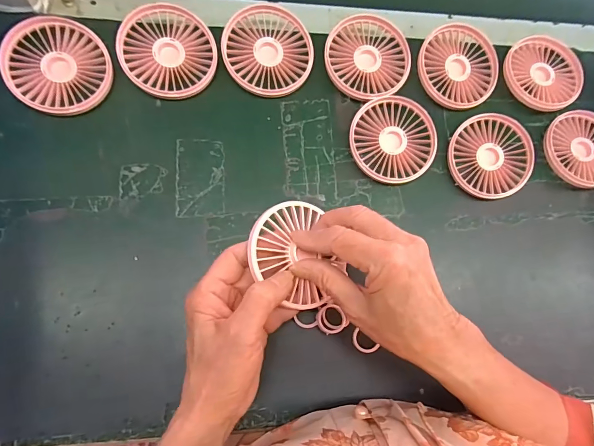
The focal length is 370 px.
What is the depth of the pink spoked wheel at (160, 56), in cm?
35.8
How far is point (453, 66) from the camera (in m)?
0.39
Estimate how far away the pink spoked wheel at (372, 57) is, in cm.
38.4
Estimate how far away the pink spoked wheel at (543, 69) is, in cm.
41.0
